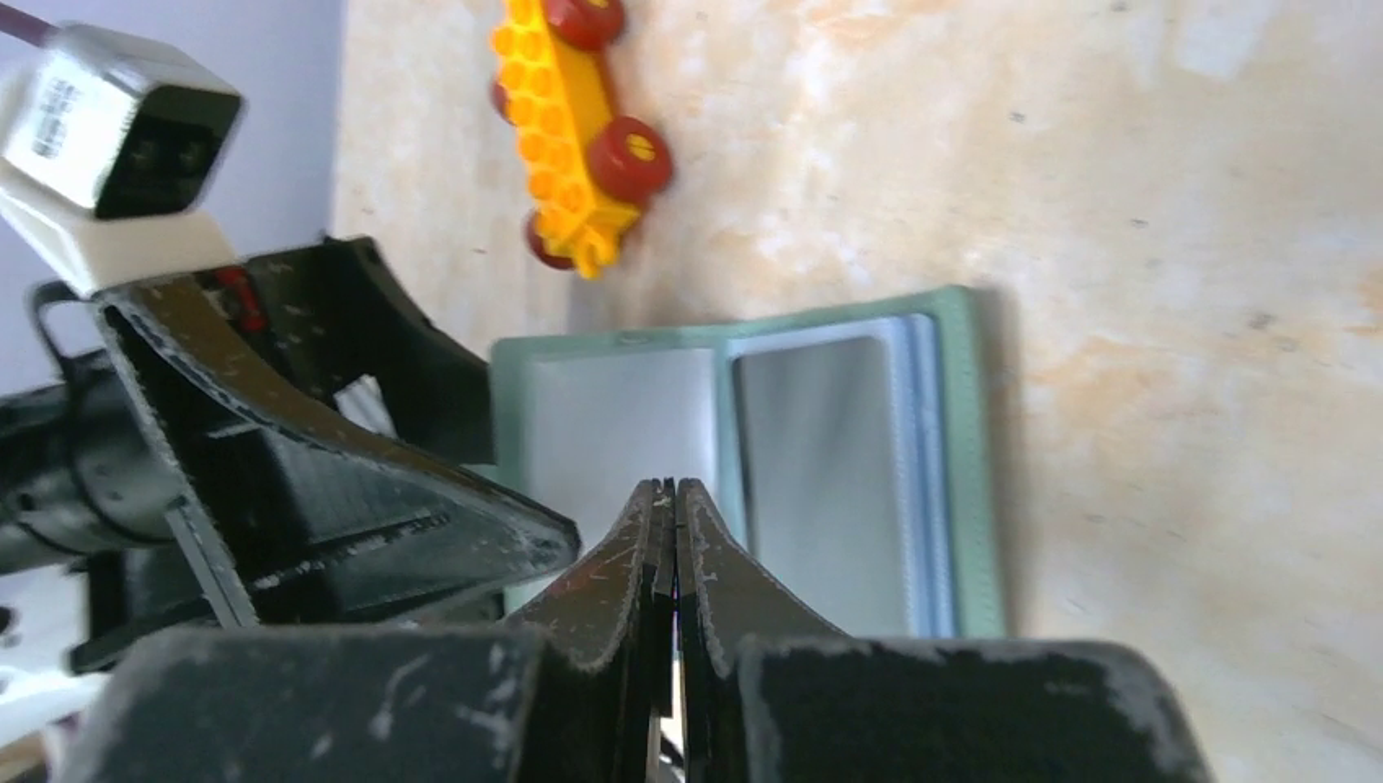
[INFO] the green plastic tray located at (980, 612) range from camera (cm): 16
